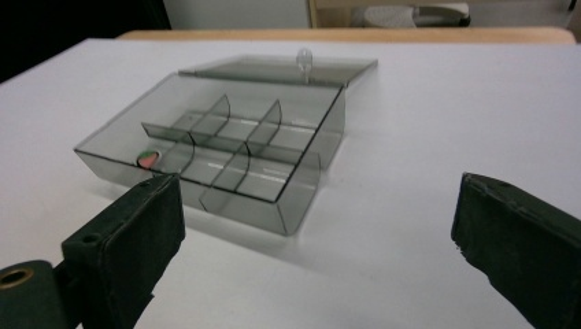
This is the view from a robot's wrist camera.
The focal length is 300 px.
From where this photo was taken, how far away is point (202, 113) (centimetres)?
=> 32.3 cm
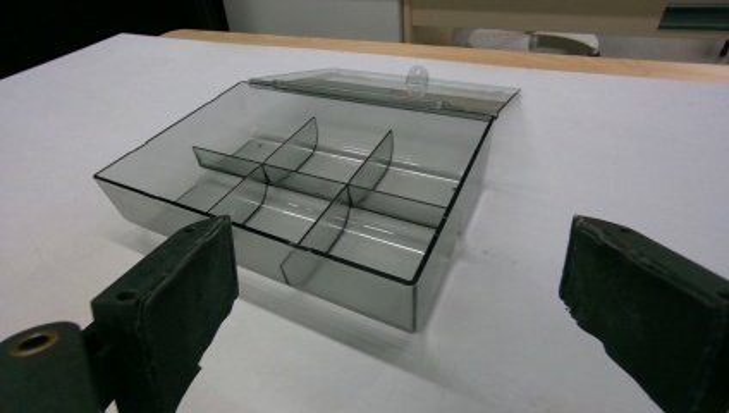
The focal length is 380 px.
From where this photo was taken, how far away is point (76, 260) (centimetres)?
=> 21.3 cm
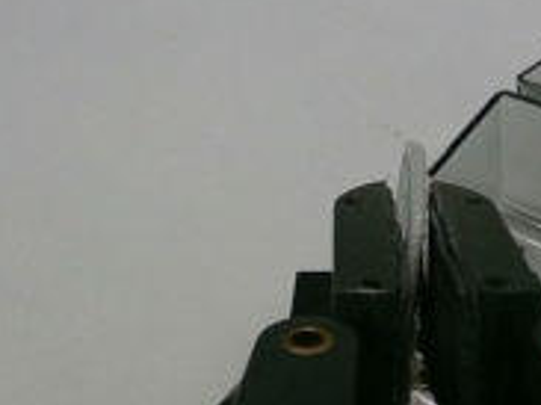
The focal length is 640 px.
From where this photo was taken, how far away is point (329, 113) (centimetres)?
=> 24.5 cm
